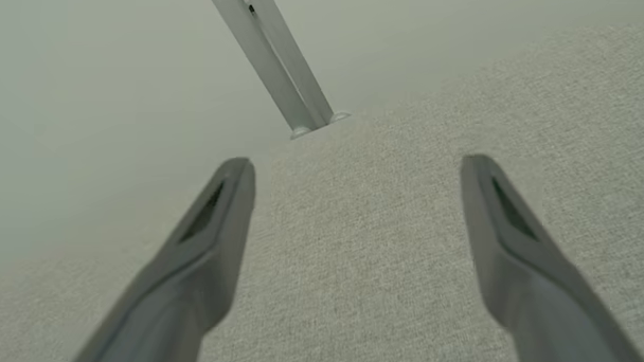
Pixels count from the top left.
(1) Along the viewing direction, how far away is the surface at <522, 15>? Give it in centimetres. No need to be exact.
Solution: 70 cm
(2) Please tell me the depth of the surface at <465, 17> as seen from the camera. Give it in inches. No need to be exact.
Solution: 28 in
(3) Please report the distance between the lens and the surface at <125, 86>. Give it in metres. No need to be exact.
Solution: 0.79 m
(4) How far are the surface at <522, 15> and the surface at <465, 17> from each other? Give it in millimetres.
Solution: 80 mm
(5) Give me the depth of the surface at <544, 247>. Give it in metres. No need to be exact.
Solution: 0.08 m
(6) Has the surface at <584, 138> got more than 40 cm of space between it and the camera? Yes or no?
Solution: no
